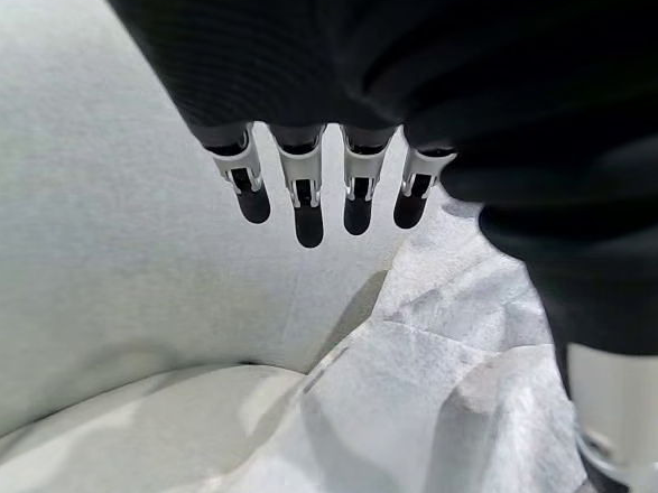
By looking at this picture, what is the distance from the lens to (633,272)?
4.7 cm

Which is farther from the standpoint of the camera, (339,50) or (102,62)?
(102,62)

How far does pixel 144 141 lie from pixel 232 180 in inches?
5.15

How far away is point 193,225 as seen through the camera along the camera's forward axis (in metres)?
0.263

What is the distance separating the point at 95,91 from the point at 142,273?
120mm

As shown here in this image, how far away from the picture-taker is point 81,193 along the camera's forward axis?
0.750 ft

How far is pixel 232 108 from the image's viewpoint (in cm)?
7.8

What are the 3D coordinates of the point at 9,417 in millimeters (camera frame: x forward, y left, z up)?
(245, 232, -124)

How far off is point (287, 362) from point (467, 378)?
0.229 metres

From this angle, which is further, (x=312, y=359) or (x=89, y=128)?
(x=312, y=359)

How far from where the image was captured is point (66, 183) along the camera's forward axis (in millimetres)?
224

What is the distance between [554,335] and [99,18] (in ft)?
0.909

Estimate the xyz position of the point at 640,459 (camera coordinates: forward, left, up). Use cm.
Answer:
(6.3, -5.8, -4.0)

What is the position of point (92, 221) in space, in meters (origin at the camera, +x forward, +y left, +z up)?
(0.235, 0.156, 0.016)

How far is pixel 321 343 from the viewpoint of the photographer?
356 millimetres

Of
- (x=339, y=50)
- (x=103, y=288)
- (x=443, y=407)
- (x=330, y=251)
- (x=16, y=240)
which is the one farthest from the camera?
(x=330, y=251)

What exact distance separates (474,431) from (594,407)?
87 millimetres

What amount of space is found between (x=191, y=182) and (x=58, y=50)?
99 mm

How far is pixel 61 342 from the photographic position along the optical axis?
0.809 ft

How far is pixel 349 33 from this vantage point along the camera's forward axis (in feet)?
0.184

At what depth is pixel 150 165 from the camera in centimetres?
24.1

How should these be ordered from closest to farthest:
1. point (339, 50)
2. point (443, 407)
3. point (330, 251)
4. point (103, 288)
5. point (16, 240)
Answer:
1. point (339, 50)
2. point (443, 407)
3. point (16, 240)
4. point (103, 288)
5. point (330, 251)
